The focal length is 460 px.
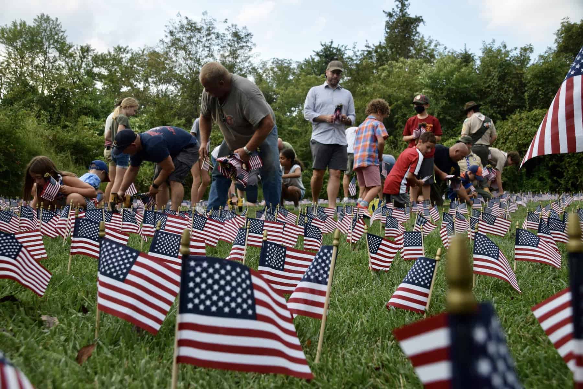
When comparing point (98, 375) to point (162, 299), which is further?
point (162, 299)

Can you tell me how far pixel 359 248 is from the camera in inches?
199

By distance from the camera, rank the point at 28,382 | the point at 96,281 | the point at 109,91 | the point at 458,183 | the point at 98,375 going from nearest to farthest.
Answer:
the point at 28,382 < the point at 98,375 < the point at 96,281 < the point at 458,183 < the point at 109,91

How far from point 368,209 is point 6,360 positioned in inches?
282

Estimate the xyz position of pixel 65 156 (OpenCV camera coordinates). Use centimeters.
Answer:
(-828, -139, 1689)

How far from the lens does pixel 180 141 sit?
7.51 meters

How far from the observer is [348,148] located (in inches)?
432

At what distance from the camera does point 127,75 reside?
1442 inches

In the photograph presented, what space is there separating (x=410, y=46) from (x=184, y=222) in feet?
147

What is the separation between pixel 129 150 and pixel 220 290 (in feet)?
17.7

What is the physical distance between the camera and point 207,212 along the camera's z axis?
723 cm

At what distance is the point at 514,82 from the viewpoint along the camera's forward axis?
2556 centimetres

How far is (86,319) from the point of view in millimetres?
2555

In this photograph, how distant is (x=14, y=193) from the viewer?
42.6 ft

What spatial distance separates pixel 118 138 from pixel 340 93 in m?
4.00

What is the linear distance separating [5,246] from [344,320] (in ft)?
6.72

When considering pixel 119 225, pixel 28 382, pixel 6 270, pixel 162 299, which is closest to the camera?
pixel 28 382

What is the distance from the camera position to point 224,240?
5.02 metres

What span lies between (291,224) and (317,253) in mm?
2472

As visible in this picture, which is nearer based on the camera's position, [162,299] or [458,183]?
[162,299]

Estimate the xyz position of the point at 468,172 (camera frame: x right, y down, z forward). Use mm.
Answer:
(4125, -503, 10758)

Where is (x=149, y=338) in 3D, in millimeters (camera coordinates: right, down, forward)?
(-706, 717, 2295)

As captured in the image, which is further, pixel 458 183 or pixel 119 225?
pixel 458 183
